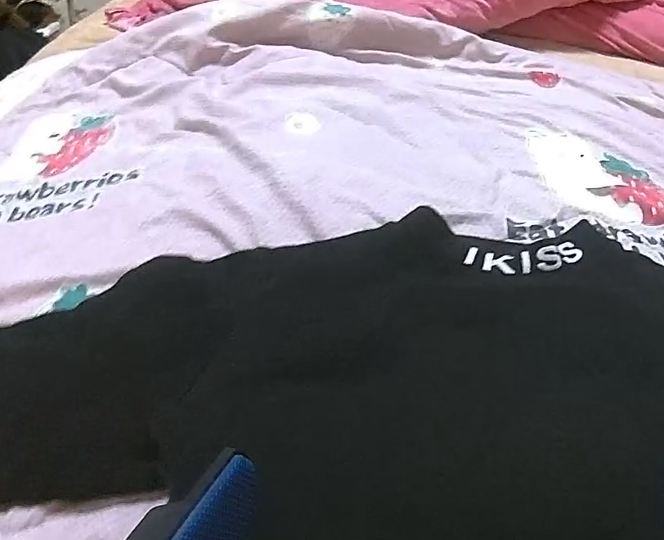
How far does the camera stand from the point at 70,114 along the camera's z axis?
1.779 feet

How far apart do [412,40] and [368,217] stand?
36.0cm

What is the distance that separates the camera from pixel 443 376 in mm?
274

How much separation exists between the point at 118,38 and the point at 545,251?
61.1cm

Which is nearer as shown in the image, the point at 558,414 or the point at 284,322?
the point at 558,414

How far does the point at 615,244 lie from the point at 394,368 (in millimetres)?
208

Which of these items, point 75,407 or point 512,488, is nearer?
point 512,488

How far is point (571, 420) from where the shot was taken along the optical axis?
247 mm

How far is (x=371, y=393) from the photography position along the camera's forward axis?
0.267 meters

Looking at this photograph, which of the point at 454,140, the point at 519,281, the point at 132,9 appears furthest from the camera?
the point at 132,9

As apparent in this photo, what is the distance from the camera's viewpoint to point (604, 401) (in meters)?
0.253

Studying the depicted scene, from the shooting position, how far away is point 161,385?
266 mm

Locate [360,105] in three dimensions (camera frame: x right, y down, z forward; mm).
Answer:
(23, -170, 504)

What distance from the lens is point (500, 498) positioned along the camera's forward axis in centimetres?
22.0

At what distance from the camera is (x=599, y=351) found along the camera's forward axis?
27.9 cm

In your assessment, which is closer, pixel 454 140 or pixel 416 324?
pixel 416 324

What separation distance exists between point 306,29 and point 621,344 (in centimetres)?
51.2

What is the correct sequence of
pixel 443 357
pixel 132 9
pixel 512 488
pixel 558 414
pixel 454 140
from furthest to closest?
1. pixel 132 9
2. pixel 454 140
3. pixel 443 357
4. pixel 558 414
5. pixel 512 488

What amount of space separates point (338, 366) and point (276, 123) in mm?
287

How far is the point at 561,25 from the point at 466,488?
0.823 meters

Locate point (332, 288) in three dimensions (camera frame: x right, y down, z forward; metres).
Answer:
(0.000, 0.012, 0.322)

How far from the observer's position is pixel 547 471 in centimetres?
22.7

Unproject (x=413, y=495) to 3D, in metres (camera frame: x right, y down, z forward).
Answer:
(0.036, 0.109, 0.226)
